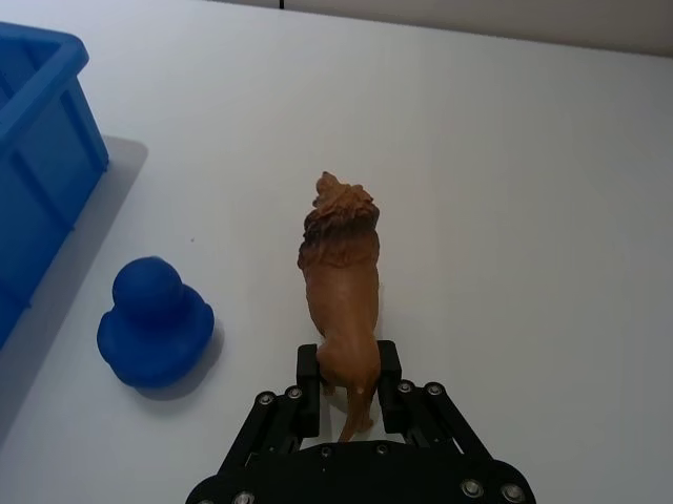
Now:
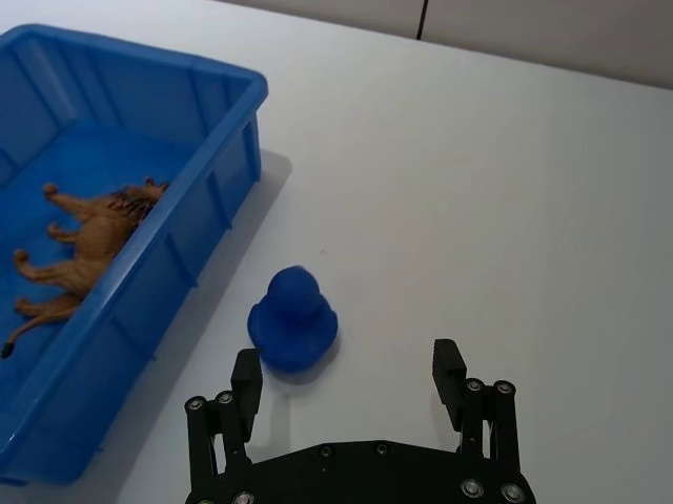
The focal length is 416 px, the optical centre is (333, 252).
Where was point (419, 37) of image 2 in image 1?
[282, 6]
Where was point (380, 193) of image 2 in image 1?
[253, 168]
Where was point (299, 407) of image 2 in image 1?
[179, 426]
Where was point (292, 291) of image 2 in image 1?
[144, 286]
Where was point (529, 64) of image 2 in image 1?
[393, 26]
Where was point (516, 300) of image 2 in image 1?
[412, 258]
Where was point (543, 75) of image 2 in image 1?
[408, 36]
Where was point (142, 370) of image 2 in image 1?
out of view
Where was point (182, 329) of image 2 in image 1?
[13, 363]
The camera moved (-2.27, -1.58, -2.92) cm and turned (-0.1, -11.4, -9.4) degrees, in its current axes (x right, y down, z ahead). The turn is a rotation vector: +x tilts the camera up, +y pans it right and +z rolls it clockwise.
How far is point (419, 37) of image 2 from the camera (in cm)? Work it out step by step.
In image 1: (282, 6)
Lens distortion: small
Corrected for the turn = (282, 6) rotated by (0.1, 11.4, 9.4) degrees = (406, 6)
Disparity in y = 6 − 37 = -31 px
Pixels from centre = 6 − 252 = -246 px
Depth = (focal length × move down − pixels from centre × move ahead) / disparity = (416 × (-1.58) − (-246) × (-2.92)) / (-31) = (-657.28 − 718.32) / (-31) = -1375.6 / (-31) = 44.4 cm
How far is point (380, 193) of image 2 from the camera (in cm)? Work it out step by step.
In image 1: (253, 168)
Lens distortion: small
Corrected for the turn = (253, 168) rotated by (0.1, 11.4, 9.4) degrees = (351, 163)
Disparity in y = 163 − 193 = -30 px
Pixels from centre = 163 − 252 = -89 px
Depth = (focal length × move down − pixels from centre × move ahead) / disparity = (416 × (-1.58) − (-89) × (-2.92)) / (-30) = (-657.28 − 259.88) / (-30) = -917.16 / (-30) = 30.6 cm
